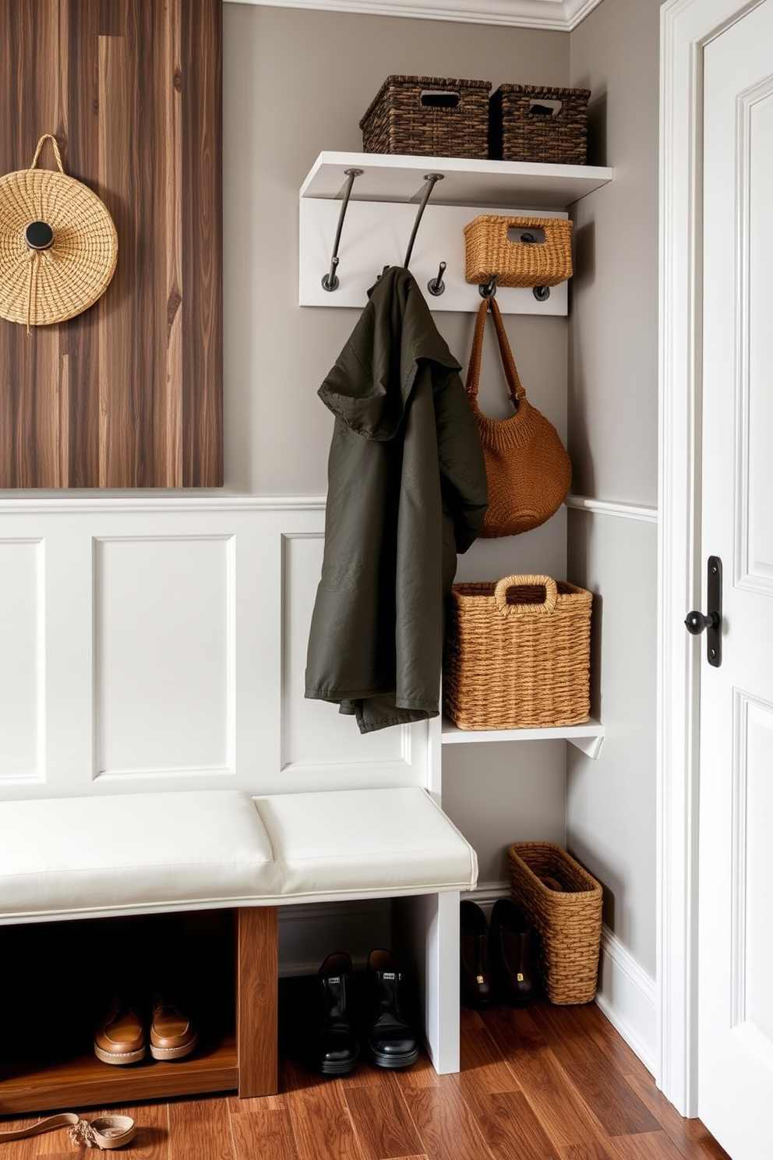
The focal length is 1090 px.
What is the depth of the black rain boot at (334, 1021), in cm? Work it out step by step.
Edge pixels: (337, 952), (336, 1076)
Real size ~ 25.7 cm
Size in the image = sqrt((337 - 336)**2 + (1076 - 952)**2) = 124 px
Depth = focal length * real size / size in the image = 1090 * 25.7 / 124 = 225.9 cm
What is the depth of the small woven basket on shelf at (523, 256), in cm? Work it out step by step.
Edge pixels: (464, 251), (572, 253)
Real size ~ 24.2 cm
Size in the image = sqrt((572 - 464)**2 + (253 - 251)**2) = 108 px
Depth = focal length * real size / size in the image = 1090 * 24.2 / 108 = 244.2 cm
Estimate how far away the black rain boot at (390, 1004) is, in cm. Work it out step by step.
Edge pixels: (373, 950), (402, 1069)
Real size ~ 25.3 cm
Size in the image = sqrt((402 - 373)**2 + (1069 - 950)**2) = 122 px
Depth = focal length * real size / size in the image = 1090 * 25.3 / 122 = 226.0 cm
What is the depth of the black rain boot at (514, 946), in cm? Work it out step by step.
Edge pixels: (508, 899), (516, 1005)
Real size ~ 24.5 cm
Size in the image = sqrt((516 - 508)**2 + (1005 - 899)**2) = 106 px
Depth = focal length * real size / size in the image = 1090 * 24.5 / 106 = 251.9 cm
